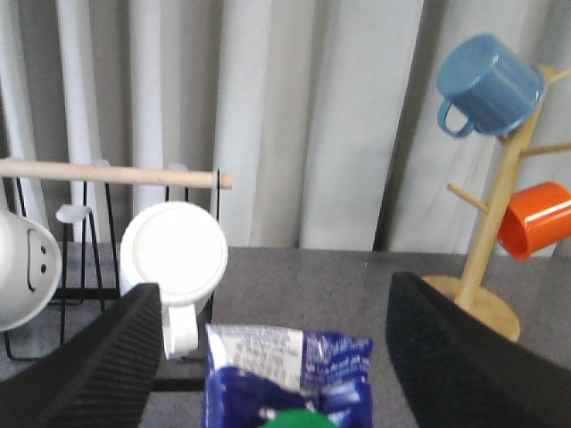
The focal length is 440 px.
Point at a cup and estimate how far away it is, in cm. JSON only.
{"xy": [484, 80], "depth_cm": 39.2}
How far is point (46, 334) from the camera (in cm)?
42.2
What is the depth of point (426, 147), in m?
0.581
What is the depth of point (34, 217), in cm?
54.7
